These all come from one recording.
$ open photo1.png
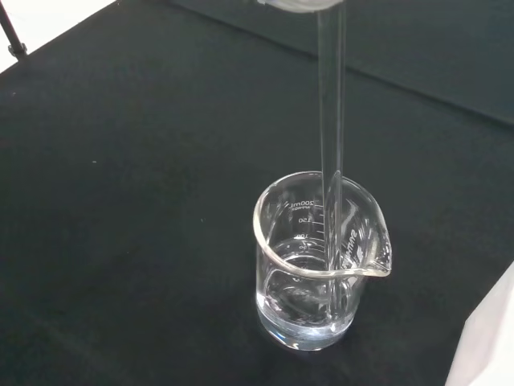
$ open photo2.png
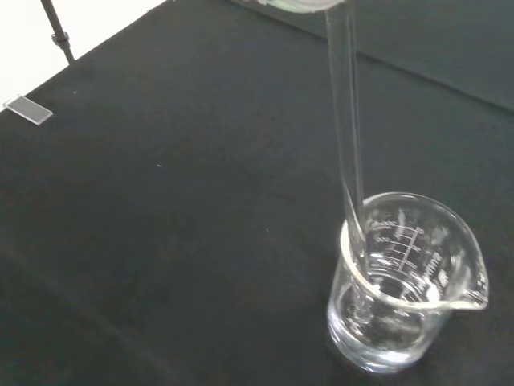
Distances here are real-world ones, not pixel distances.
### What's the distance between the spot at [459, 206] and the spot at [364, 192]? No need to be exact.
7 centimetres

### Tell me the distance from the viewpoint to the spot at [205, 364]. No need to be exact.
30 centimetres

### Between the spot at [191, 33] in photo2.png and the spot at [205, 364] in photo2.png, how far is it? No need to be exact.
35 centimetres

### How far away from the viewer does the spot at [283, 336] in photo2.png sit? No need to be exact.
31 centimetres

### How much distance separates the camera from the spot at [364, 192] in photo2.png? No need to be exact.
39 centimetres

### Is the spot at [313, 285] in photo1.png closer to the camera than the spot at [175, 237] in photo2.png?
Yes

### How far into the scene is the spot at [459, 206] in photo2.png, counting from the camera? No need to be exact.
38 centimetres

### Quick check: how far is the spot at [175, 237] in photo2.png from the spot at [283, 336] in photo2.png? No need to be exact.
11 centimetres

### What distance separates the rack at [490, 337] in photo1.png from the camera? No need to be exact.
25 centimetres

